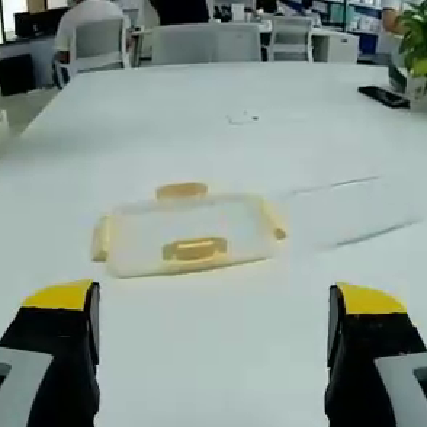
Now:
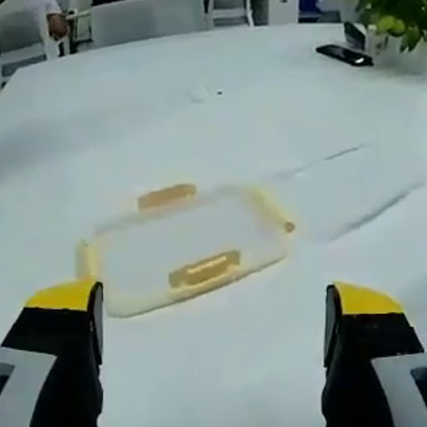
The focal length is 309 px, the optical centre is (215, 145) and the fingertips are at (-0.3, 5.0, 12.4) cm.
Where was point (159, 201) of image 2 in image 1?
[173, 194]
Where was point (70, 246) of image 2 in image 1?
[91, 220]
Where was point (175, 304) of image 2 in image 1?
[167, 275]
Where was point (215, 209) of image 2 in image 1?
[219, 210]
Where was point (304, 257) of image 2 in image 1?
[287, 260]
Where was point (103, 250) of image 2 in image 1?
[117, 226]
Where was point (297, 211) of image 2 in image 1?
[290, 222]
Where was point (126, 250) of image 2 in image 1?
[135, 230]
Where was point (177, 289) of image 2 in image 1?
[169, 262]
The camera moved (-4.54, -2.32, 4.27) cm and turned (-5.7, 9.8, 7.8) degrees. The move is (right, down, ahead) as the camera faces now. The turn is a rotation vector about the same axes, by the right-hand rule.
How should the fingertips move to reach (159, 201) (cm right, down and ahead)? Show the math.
Same point in image 1: (173, 194)
Lens distortion: small
Corrected for the turn = (173, 194) rotated by (5.7, -9.8, -7.8) degrees = (124, 173)
Disparity in x = 124 - 159 = -35 px
Pixels from centre = 124 - 215 = -91 px
Depth = (focal length · move right - pixels from centre · move ahead) / disparity = (309 · (-4.54) - (-91) · 4.27) / (-35) = (-1402.86 - (-388.57)) / (-35) = -1014.29 / (-35) = 29.0 cm
Right of the camera ≈ -5.4 cm
Down from the camera ≈ 5.3 cm
From the fingertips = (right, down, depth) - fingertips = (-5.4, 5.3, 29.0) - (-0.3, 5.0, 12.4) = (-5.1, 0.3, 16.6) cm
Is that point where the fingertips would close? no
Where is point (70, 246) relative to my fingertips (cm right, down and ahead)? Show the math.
Same point in image 1: (91, 220)
Lens distortion: too large to triangulate
Estimated depth ≈ 27.1 cm
Right of the camera ≈ -14.4 cm
Down from the camera ≈ 10.0 cm
From the fingertips = (right, down, depth) - fingertips = (-14.4, 10.0, 27.1) - (-0.3, 5.0, 12.4) = (-14.1, 5.0, 14.7) cm
Is that point where the fingertips would close? no
